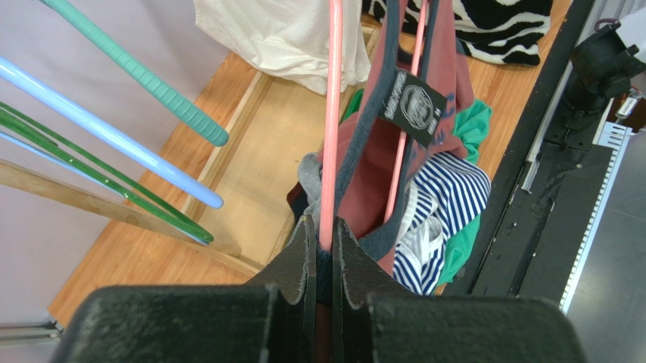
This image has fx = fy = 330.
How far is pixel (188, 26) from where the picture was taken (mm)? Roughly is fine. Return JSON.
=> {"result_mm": 733}
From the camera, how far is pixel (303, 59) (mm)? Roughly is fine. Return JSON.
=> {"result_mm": 635}
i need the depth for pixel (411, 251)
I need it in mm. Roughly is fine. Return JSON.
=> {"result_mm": 443}
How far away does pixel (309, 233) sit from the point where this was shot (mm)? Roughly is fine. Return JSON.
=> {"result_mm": 118}
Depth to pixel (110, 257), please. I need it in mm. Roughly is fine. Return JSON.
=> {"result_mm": 718}
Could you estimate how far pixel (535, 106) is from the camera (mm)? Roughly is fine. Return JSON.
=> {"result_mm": 629}
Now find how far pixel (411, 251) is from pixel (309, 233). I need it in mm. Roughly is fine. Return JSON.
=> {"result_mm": 354}
